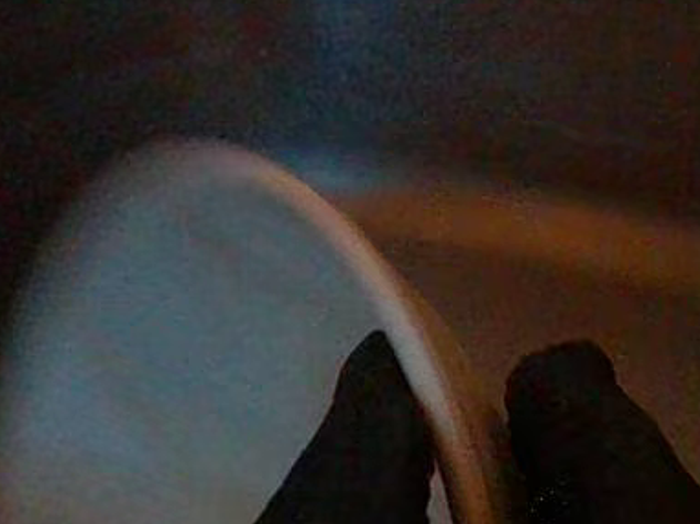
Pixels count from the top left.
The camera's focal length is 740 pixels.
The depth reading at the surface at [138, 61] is 0.30 metres.
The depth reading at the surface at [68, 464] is 0.16 metres.
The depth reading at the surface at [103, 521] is 0.16 metres.
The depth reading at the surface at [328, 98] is 0.33 metres.
